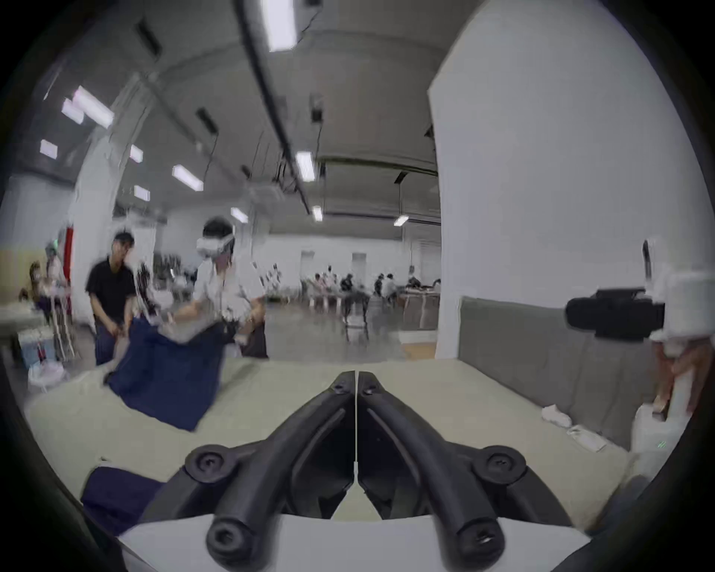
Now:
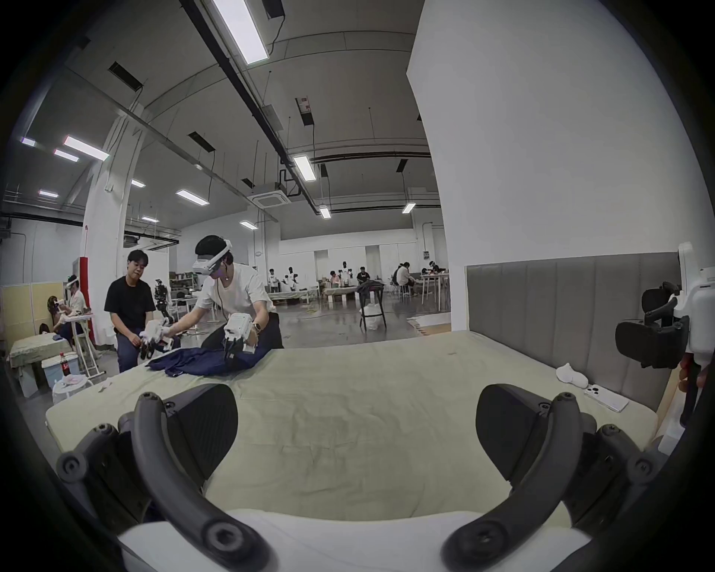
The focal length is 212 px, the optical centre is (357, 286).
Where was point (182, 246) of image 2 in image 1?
[170, 227]
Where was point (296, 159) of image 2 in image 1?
[298, 155]
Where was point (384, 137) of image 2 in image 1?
[388, 147]
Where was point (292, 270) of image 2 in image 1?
[276, 267]
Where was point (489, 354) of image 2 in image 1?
[477, 388]
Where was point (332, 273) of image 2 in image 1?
[316, 275]
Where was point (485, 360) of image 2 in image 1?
[474, 394]
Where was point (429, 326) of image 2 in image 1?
[411, 343]
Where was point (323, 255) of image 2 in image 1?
[309, 256]
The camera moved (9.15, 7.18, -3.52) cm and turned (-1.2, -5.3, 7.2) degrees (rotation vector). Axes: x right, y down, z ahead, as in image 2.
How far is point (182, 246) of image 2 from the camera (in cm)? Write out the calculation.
In image 1: (170, 227)
Lens distortion: too large to triangulate
Depth by eye ≈ 759.7 cm
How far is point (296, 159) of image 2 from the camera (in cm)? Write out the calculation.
In image 1: (298, 155)
Lens distortion: too large to triangulate
Depth by eye ≈ 380.0 cm
